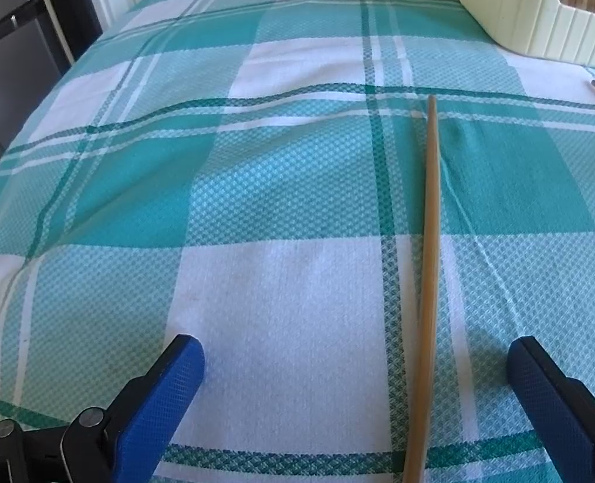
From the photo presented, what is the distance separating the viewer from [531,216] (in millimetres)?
128

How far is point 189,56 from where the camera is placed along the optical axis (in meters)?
0.23

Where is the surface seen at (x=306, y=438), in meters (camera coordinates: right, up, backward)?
(0.001, -0.059, -0.097)

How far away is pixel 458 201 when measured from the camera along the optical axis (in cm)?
13.6

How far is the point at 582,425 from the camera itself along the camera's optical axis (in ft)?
0.17

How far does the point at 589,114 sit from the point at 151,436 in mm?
265

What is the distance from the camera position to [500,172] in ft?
0.47

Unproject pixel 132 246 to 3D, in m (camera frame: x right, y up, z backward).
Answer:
(-0.071, -0.002, -0.145)

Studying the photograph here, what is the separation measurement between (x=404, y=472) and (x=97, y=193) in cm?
18.1

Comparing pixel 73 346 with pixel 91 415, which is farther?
pixel 73 346

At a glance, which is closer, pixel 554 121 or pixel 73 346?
pixel 73 346

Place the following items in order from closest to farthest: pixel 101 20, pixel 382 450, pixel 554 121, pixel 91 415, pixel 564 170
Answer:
1. pixel 91 415
2. pixel 382 450
3. pixel 564 170
4. pixel 554 121
5. pixel 101 20

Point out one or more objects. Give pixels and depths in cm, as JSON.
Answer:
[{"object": "checked cloth", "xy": [263, 179], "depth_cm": 15.3}]

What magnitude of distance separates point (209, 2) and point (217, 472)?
0.39 metres

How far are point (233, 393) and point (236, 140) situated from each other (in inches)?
4.63

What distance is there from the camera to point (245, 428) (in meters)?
0.10

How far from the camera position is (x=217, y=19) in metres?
0.27

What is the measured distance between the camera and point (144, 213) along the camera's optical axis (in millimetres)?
153
